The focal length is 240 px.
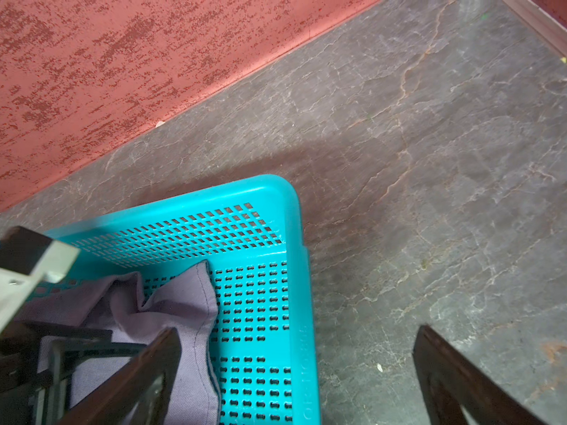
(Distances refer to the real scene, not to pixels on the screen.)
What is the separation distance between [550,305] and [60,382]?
38.4cm

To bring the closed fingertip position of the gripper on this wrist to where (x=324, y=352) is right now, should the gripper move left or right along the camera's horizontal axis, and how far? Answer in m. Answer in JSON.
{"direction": "right", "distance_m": 0.036}

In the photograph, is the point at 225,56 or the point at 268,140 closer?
the point at 268,140

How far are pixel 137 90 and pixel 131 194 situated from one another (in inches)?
7.02

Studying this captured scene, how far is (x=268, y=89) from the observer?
1.296 feet

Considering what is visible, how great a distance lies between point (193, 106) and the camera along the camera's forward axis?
18.25 inches

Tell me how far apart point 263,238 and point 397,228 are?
0.145 metres

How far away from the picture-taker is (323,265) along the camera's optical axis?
26.5 cm

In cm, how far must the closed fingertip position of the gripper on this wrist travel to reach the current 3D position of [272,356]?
18.5

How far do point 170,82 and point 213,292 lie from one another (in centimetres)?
36.6

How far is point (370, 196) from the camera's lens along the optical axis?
0.269 m

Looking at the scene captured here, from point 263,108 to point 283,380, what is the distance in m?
0.347

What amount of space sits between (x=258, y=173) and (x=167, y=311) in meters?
0.207

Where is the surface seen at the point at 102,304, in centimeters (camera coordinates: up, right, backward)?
(-11.2, -23.6, -32.5)

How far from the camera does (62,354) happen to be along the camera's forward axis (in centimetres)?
19.1

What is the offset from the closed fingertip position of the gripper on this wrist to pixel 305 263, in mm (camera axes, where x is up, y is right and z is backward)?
(14, 12, -78)

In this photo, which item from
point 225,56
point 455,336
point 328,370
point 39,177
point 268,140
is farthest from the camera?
point 39,177

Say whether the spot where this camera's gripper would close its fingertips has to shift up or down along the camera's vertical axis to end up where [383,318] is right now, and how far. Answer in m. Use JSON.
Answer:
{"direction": "down", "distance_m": 0.046}

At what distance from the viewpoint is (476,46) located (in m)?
0.276

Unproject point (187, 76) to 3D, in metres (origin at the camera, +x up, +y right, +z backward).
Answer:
(0.233, -0.174, -0.442)

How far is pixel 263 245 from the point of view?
287mm

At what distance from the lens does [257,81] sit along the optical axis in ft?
1.355

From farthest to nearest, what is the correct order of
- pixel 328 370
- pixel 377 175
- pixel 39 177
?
pixel 39 177 > pixel 377 175 > pixel 328 370

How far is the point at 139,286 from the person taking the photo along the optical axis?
336mm

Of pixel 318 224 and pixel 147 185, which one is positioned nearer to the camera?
pixel 318 224

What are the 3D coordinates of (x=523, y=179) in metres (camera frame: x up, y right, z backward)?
(0.030, 0.228, -0.216)

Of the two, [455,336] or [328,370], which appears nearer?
[455,336]
